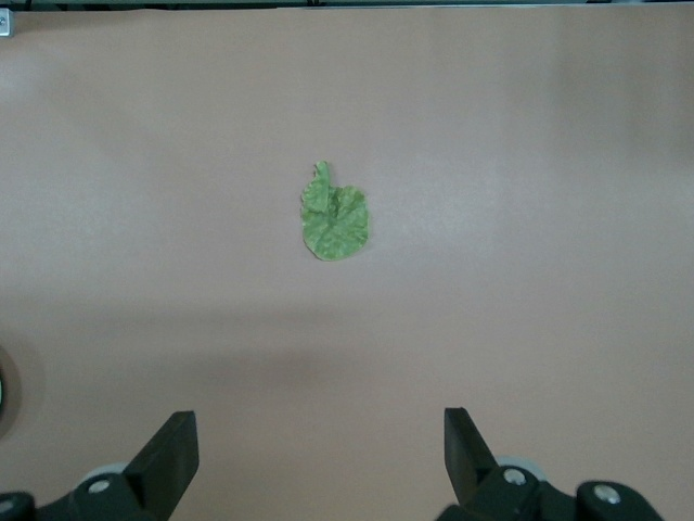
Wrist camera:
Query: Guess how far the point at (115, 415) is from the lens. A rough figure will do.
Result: About 65 cm
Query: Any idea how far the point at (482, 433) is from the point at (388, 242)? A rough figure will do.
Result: About 33 cm
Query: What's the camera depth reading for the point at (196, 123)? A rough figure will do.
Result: About 64 cm
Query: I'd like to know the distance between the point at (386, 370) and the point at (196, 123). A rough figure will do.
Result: About 47 cm
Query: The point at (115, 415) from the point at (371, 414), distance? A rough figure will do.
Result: About 40 cm
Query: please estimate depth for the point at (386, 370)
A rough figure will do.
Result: About 64 cm
